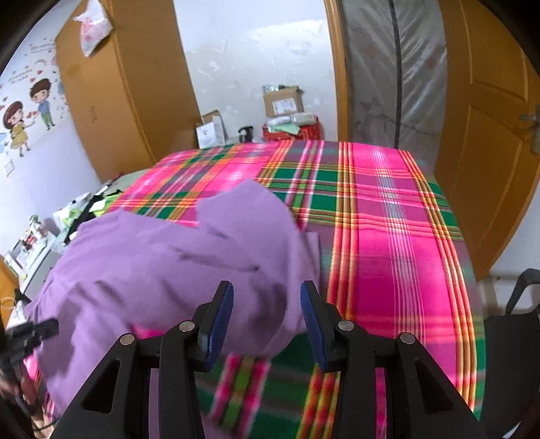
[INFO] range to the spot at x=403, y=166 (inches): 13.2
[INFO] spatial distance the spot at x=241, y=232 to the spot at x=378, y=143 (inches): 60.2
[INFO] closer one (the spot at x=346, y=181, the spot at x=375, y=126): spot at x=346, y=181
